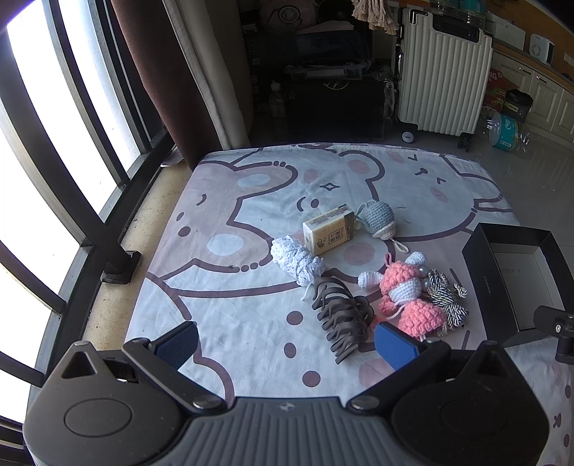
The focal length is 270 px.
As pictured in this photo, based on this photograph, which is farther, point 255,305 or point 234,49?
point 234,49

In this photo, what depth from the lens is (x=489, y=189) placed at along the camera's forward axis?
1.542 feet

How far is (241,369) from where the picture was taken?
0.312 metres

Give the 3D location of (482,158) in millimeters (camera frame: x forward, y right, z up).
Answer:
(830, 811, 429)

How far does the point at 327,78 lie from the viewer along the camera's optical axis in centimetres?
72.6

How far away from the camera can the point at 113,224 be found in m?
0.448

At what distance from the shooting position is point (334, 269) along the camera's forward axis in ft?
1.257

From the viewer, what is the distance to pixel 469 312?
1.041ft

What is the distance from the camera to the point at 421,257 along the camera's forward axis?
0.332m

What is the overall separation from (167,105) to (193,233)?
0.919 feet

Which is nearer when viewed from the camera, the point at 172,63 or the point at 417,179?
the point at 172,63

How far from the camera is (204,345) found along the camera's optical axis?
0.335 meters

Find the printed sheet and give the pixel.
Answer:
[250,200]

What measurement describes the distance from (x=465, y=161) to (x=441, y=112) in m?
0.423

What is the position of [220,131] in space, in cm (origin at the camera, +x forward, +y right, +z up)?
(55.2, -15.1, 30.1)

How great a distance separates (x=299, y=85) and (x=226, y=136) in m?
0.374

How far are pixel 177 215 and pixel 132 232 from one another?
0.555 ft

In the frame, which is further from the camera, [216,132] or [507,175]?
[507,175]
